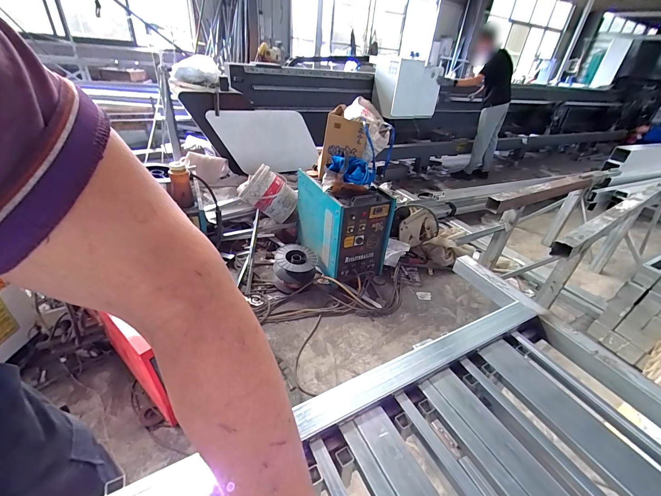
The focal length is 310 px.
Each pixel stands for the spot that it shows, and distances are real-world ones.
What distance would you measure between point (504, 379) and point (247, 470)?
0.525 meters

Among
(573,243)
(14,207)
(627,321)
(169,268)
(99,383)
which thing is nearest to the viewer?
(14,207)

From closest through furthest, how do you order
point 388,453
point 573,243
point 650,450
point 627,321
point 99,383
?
point 388,453, point 650,450, point 99,383, point 573,243, point 627,321

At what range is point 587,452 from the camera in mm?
479

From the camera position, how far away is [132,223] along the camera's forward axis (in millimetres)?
185

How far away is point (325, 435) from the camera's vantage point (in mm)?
465

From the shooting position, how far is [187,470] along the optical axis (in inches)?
15.45

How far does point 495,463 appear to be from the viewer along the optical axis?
45.0 centimetres

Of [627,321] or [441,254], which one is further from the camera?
[441,254]

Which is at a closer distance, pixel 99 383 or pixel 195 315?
pixel 195 315

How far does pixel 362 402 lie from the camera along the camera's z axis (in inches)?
19.48

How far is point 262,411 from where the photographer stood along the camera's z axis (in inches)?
8.94

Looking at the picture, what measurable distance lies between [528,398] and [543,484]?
0.468ft

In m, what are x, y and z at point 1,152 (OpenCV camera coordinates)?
(-0.153, -0.044, 0.143)

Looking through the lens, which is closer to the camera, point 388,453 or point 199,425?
point 199,425

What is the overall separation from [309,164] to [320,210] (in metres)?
0.820

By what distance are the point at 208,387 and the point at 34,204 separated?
5.73 inches

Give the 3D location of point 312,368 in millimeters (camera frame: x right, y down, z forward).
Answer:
(-87, 595, 1520)

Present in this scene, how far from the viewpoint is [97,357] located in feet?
4.524

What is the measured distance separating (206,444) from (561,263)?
1.992m

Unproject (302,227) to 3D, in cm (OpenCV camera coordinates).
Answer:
(-19.8, -14.9, 221.5)

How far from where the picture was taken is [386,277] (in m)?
2.201

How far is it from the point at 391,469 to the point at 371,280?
1662 mm
